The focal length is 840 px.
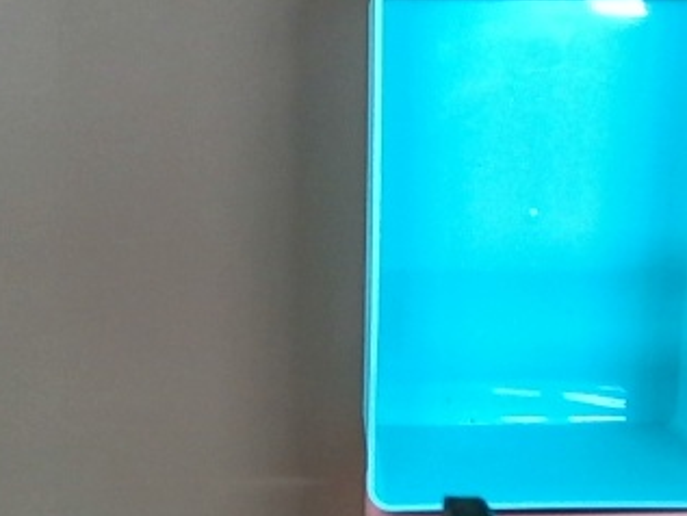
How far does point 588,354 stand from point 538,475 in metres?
0.11

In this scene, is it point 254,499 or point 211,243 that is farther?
point 254,499

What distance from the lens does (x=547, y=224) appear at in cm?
57.9

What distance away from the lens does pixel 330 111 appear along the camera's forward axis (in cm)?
55.1

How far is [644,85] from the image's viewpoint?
0.57 metres

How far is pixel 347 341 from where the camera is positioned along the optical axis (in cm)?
58.2

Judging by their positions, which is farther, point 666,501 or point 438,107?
point 438,107

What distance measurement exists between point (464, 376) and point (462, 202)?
0.12 meters

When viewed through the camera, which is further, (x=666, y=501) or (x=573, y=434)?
(x=573, y=434)

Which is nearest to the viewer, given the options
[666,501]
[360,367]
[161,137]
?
[666,501]

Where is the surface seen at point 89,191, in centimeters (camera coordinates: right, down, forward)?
(-17.0, -4.4, 54.6)

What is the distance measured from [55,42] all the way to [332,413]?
31.2cm

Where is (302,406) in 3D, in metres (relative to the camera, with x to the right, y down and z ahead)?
(-0.030, 0.102, 0.588)

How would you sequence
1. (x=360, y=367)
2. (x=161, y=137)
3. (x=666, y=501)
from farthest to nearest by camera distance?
1. (x=360, y=367)
2. (x=161, y=137)
3. (x=666, y=501)

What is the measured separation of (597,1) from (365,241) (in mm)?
217

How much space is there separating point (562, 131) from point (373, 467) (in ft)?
0.82

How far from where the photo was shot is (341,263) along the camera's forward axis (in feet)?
1.87

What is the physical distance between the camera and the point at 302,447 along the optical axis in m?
0.59

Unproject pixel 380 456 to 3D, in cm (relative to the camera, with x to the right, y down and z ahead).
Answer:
(2.3, 12.7, 55.5)

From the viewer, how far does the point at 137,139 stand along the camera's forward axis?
542mm

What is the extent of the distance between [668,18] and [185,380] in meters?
0.40

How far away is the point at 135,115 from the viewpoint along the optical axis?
539 millimetres

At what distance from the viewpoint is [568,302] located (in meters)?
0.59
